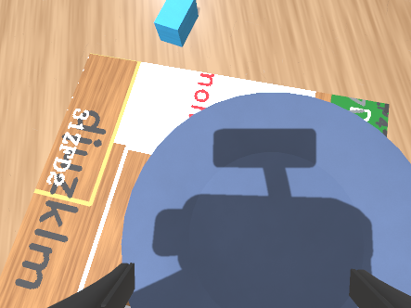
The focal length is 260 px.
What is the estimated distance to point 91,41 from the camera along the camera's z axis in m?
0.279

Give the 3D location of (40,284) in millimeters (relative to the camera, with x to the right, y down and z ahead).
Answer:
(-133, 105, 216)

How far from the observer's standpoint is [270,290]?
194 millimetres

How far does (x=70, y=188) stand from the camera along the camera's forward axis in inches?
9.25

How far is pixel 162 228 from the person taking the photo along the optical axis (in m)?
0.207

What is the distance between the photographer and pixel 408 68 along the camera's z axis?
0.237 meters

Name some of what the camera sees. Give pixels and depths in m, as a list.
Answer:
- plate (276, 220): 0.207 m
- block (177, 17): 0.247 m

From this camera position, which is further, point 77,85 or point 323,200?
point 77,85

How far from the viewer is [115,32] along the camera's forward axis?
0.279m

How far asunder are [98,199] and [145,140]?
65 millimetres

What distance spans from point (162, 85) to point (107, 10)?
0.115 meters

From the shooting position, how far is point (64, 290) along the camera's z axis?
21.3 cm

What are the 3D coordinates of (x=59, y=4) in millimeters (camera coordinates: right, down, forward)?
(-161, -165, 297)

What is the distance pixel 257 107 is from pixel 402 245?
0.493 feet

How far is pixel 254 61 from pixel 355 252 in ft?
0.614

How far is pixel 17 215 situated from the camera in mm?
236
